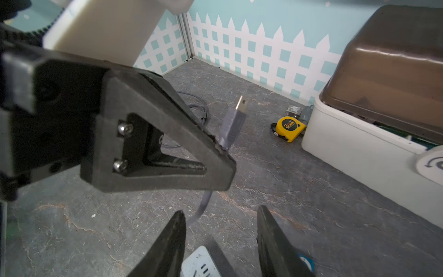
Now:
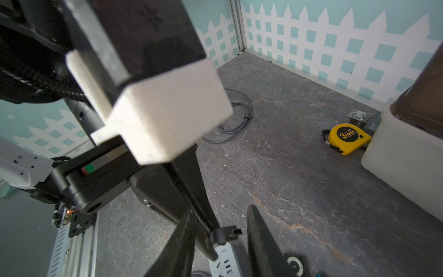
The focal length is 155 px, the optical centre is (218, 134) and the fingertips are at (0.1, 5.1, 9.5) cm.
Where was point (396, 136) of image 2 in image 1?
[326, 118]
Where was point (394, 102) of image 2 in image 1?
[321, 92]
